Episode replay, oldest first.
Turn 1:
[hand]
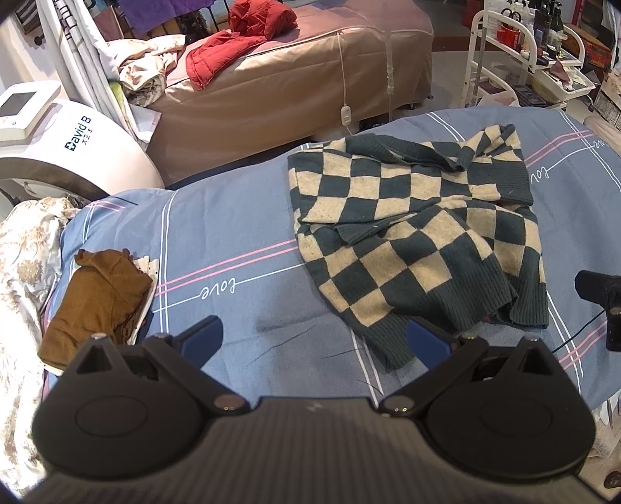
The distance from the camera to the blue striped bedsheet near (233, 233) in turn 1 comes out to 45.2 cm.
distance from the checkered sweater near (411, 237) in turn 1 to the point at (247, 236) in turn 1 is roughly 24.7 cm
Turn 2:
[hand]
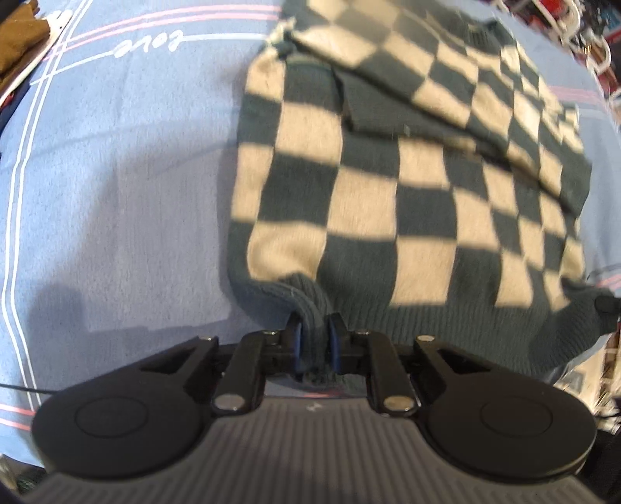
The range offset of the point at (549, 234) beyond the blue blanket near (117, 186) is 8.5 cm.
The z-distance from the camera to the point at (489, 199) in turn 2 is 24.4 cm.
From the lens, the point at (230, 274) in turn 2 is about 18.6 cm away.
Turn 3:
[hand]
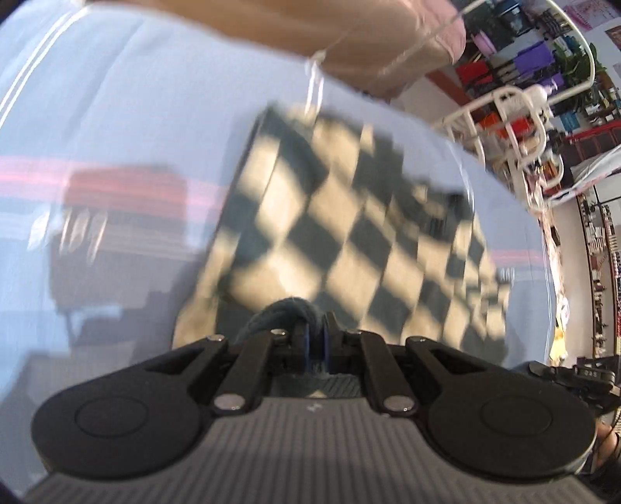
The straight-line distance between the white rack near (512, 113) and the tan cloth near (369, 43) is 57.7 cm.
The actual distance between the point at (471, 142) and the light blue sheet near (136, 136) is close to 115.3 cm.
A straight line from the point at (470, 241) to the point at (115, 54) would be 43.9 cm long.
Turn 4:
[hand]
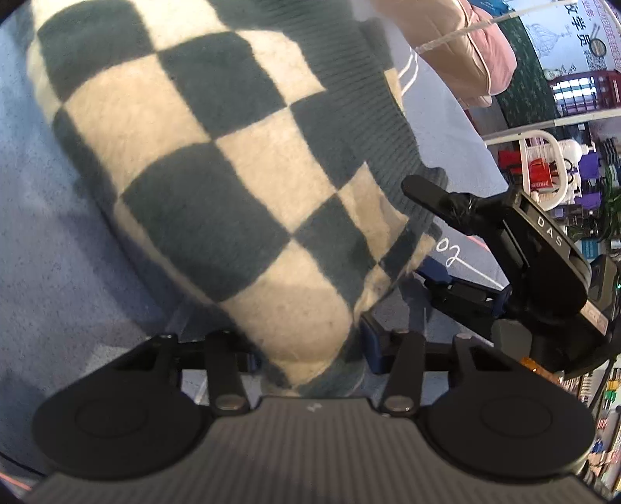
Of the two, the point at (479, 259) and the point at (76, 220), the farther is the point at (479, 259).
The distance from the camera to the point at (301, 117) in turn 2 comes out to 21.2 cm.
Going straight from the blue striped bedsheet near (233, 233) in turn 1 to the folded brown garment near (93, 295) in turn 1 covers 26.2 cm.
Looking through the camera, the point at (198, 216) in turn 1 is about 47.8 cm away.
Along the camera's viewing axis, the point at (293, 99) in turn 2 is 21.3 cm out.
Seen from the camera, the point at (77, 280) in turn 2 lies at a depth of 16.3 cm.
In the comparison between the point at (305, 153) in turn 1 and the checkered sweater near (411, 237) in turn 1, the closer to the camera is the checkered sweater near (411, 237) in turn 1.
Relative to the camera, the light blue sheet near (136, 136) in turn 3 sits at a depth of 15.8 cm.
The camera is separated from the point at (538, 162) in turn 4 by 63.5 cm.
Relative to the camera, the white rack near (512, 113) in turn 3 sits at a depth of 77.3 cm.
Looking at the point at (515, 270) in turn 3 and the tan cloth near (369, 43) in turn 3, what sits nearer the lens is the point at (515, 270) in turn 3.
